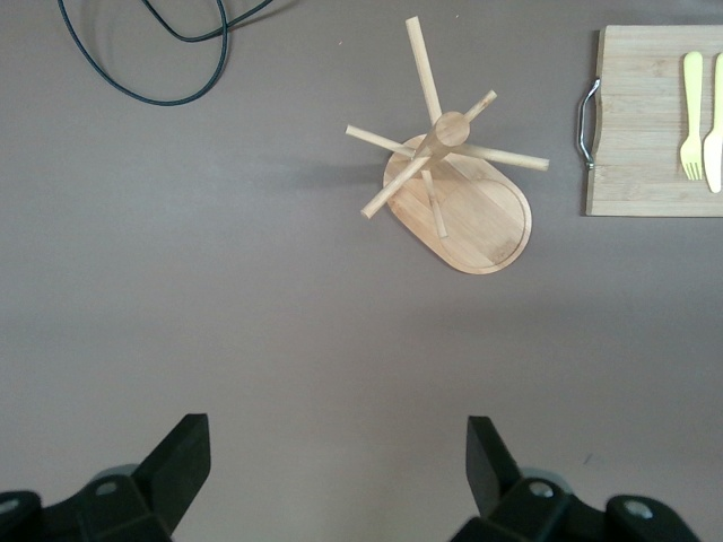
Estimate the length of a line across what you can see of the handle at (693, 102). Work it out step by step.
Physical size ≈ 10.1 cm
Opposite edges: (693, 52), (693, 134)
Size in pixels = 134 − 52 = 82 px
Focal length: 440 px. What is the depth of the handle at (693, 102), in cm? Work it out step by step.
Depth = focal length × physical size ÷ size in pixels = 440 × 10.1 ÷ 82 = 54.2 cm
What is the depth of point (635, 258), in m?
0.605
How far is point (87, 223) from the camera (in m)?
0.612
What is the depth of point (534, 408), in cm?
63.7
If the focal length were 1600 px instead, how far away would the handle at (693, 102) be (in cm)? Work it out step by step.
Depth = focal length × physical size ÷ size in pixels = 1600 × 10.1 ÷ 82 = 197.1 cm
